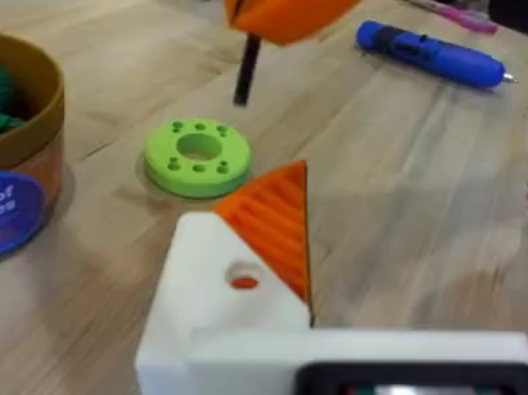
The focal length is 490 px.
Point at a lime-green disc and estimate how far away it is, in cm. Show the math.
Pixel: (198, 150)
Edge pixels: (145, 158), (249, 158)
Span in pixels = 249 - 145 = 104 px
Real span ≈ 8.3 cm
Depth = focal length · real span / span in pixels = 490 · 8.3 / 104 = 39.1 cm
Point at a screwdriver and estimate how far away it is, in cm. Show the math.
Pixel: (463, 66)
Edge pixels: (356, 33), (516, 81)
Span in pixels = √((516 - 356)² + (81 - 33)²) = 167 px
Real span ≈ 23.8 cm
Depth = focal length · real span / span in pixels = 490 · 23.8 / 167 = 69.8 cm
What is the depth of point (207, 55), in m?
0.578
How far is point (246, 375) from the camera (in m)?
0.124
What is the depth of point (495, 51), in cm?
79.9
